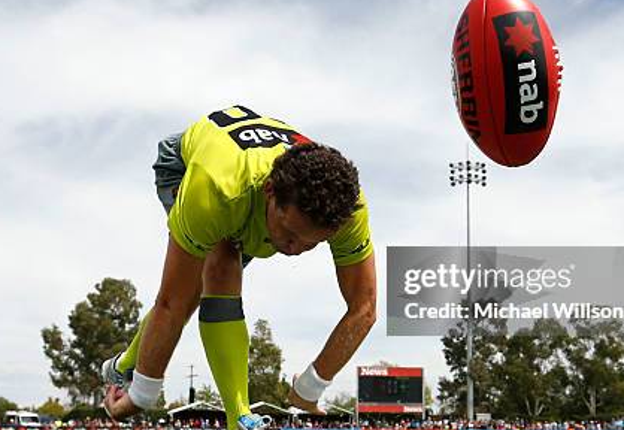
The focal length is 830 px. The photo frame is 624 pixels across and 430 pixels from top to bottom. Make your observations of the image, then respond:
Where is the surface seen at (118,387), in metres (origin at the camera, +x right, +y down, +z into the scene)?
(-1.11, 0.99, 4.82)

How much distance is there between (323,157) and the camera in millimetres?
3233

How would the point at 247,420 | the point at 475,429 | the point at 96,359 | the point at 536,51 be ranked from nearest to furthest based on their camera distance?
1. the point at 247,420
2. the point at 536,51
3. the point at 475,429
4. the point at 96,359

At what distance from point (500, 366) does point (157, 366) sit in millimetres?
64440

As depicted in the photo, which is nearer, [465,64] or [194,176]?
[194,176]

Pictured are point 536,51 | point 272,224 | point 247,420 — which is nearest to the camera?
point 272,224

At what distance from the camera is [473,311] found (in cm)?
5456

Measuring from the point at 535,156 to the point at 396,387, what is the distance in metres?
47.1

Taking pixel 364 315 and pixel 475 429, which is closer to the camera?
pixel 364 315

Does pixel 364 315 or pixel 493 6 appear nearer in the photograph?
pixel 364 315

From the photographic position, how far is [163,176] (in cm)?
456

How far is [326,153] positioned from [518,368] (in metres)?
64.4

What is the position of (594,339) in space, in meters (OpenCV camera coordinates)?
(21.93, 9.65, 65.25)

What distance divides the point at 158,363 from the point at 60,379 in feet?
180

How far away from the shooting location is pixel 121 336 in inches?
2231

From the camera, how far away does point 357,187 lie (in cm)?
329

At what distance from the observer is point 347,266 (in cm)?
410

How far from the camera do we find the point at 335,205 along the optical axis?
125 inches

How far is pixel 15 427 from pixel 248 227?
3048 centimetres

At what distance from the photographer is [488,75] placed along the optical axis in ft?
18.6

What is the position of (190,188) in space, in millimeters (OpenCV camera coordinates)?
(-500, -108, 3424)

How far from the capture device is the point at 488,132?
5.74 meters

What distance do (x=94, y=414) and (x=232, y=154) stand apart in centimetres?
5525
